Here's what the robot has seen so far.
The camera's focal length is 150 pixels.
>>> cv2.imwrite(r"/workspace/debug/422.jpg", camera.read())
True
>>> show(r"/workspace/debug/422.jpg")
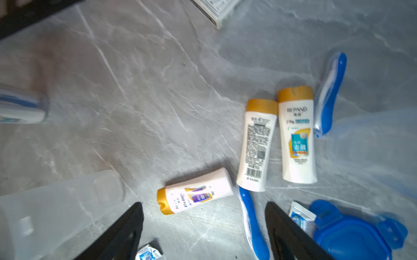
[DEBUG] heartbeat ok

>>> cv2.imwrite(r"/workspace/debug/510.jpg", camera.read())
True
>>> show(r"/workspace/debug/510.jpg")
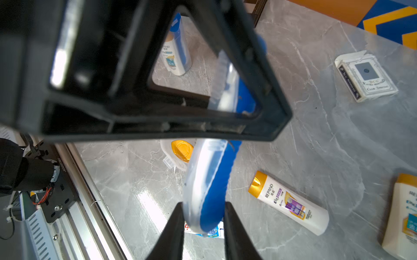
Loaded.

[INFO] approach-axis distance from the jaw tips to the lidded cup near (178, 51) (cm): 31.1
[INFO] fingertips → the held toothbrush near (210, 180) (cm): 3.3
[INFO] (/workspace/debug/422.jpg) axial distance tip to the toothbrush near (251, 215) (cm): 7.3
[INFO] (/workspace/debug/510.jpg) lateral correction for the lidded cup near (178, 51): left
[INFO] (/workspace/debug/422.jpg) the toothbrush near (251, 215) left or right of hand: right
